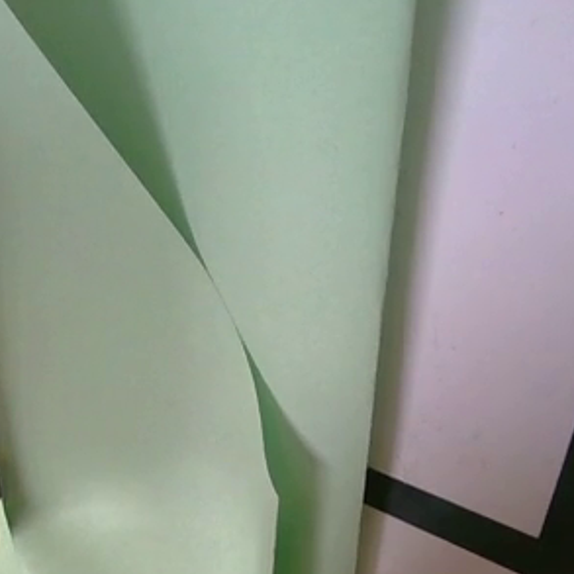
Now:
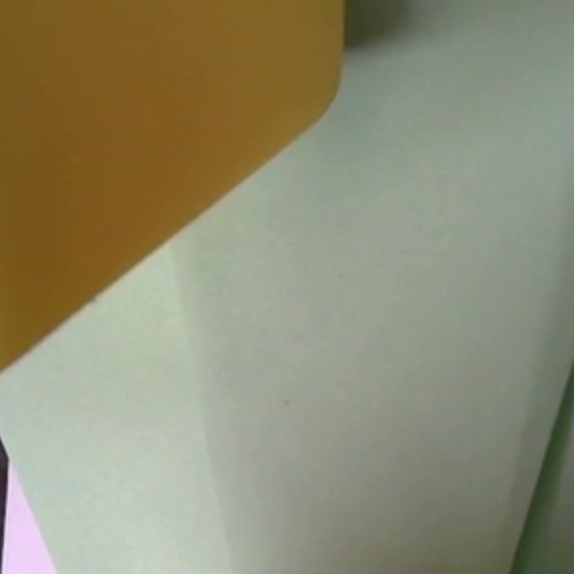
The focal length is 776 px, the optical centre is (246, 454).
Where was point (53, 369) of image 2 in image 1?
out of view
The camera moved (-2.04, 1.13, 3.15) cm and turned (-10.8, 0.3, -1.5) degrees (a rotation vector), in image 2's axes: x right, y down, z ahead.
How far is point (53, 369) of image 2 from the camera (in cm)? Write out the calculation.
Same point in image 1: out of view, so can't triangulate
Depth by eye: about 10.5 cm
